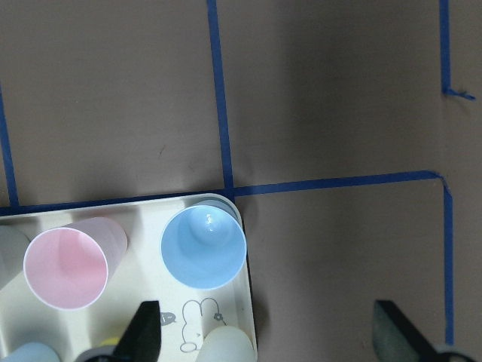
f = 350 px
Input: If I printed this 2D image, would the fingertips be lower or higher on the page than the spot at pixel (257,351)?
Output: higher
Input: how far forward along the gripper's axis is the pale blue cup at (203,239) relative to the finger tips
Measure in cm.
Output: 22.8
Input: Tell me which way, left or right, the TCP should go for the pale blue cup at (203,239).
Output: left
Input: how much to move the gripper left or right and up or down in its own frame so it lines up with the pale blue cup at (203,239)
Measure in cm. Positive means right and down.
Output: [-5.8, 3.2]
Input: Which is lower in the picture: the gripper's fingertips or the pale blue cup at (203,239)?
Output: the gripper's fingertips
